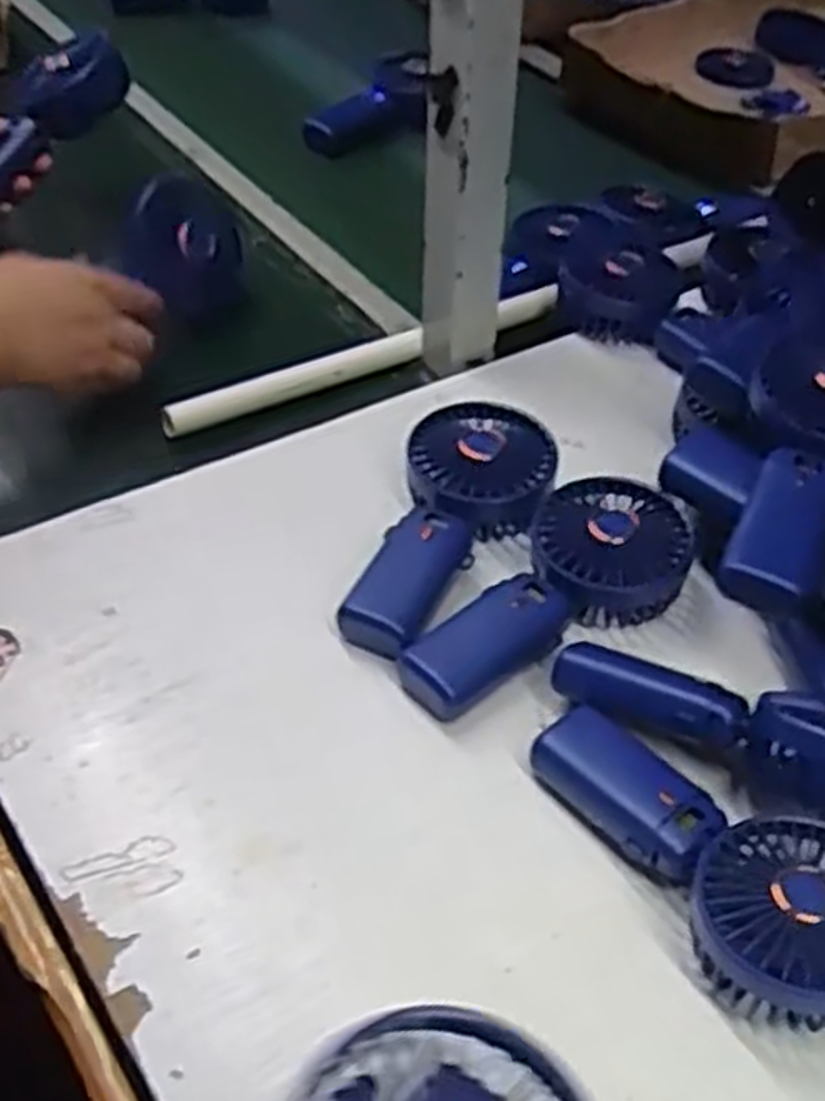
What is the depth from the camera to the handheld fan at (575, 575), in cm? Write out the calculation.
Opposite edges: (395, 666), (685, 518)
Actual size parallel to the image plane ≈ 17.3 cm
Size in pixels = √((685 − 395)² + (666 − 518)²) = 326 px
Focal length ≈ 1120 px
Depth = focal length × actual size ÷ size in pixels = 1120 × 17.3 ÷ 326 = 59.4 cm
